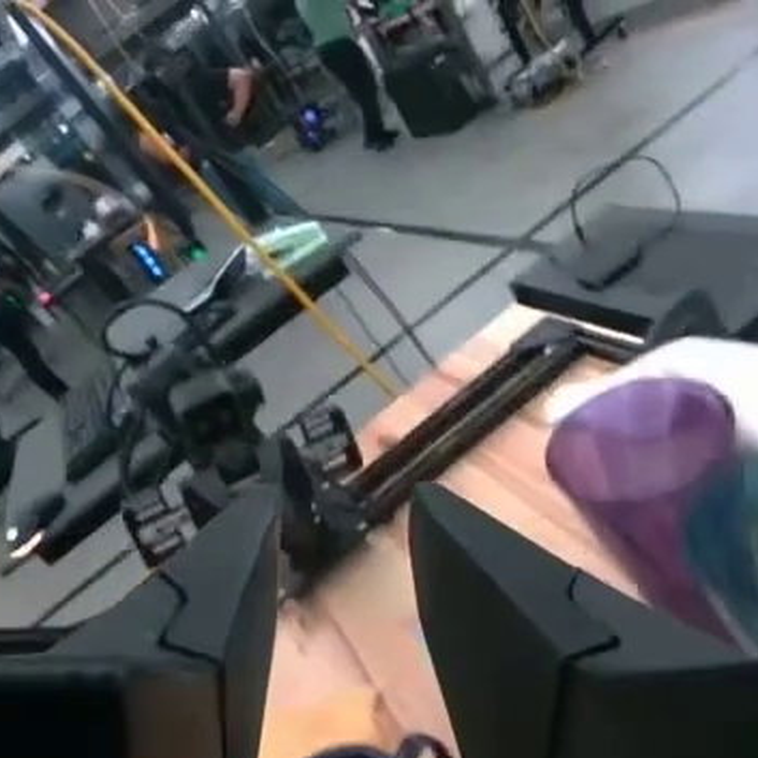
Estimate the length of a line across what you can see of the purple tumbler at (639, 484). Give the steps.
Physical span ≈ 11.1 cm
Edge pixels: (634, 579), (646, 378)
Apparent span = √((646 − 634)² + (579 − 378)²) = 201 px
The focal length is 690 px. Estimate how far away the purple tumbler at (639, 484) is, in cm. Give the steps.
Distance from the camera = focal length × physical span ÷ apparent span = 690 × 11.1 ÷ 201 = 38.1 cm
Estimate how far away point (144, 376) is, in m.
0.569
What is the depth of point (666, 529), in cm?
33.4
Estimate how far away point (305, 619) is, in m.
0.693
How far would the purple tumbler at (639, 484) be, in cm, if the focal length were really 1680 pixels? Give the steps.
Distance from the camera = focal length × physical span ÷ apparent span = 1680 × 11.1 ÷ 201 = 92.8 cm
